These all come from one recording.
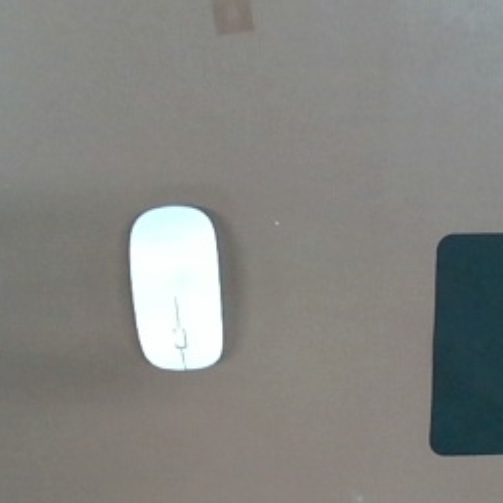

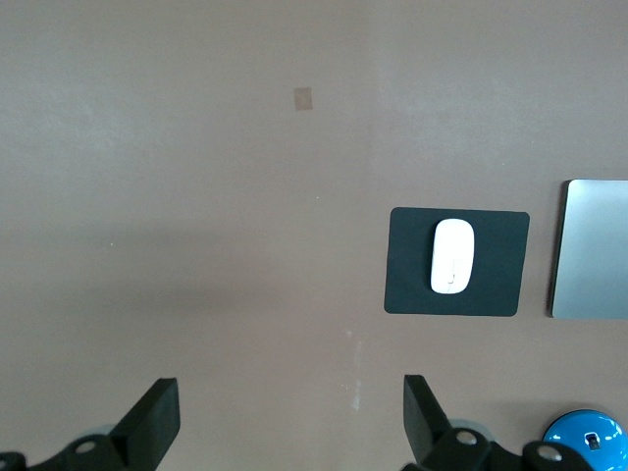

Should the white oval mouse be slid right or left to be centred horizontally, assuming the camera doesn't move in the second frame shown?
left
